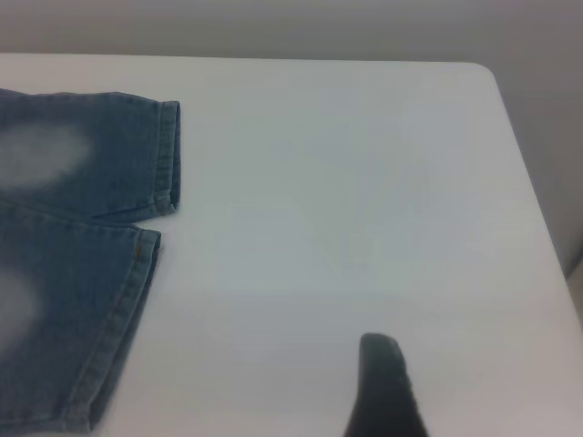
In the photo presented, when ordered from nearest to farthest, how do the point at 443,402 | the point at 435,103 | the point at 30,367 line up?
the point at 443,402 → the point at 30,367 → the point at 435,103

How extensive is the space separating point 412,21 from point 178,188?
40.6 centimetres

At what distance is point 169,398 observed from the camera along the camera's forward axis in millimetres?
452

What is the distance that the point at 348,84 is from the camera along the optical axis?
0.717 m

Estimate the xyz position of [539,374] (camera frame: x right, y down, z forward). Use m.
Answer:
(0.211, 0.127, 0.468)

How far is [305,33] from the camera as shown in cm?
77.9

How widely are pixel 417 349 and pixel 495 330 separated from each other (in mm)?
417

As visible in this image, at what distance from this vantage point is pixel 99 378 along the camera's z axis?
456 mm

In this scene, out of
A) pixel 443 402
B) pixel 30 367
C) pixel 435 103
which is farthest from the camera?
pixel 435 103

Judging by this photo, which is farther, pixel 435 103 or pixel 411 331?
pixel 435 103

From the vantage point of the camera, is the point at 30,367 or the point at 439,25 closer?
the point at 30,367

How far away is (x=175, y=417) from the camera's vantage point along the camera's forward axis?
17.40 inches

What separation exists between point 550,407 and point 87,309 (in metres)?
0.397

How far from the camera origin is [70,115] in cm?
65.4

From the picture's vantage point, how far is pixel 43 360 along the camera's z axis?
461mm

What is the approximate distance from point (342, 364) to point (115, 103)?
415mm

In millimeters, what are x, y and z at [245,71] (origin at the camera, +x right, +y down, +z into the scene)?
(-55, -202, 736)

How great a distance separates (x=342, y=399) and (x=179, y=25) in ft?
1.849

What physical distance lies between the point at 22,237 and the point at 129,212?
101mm

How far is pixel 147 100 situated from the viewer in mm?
675

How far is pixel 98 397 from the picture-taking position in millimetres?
447

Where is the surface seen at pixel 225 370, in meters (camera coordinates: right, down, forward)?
(-0.052, 0.124, 0.467)

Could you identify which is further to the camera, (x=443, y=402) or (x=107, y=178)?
(x=107, y=178)
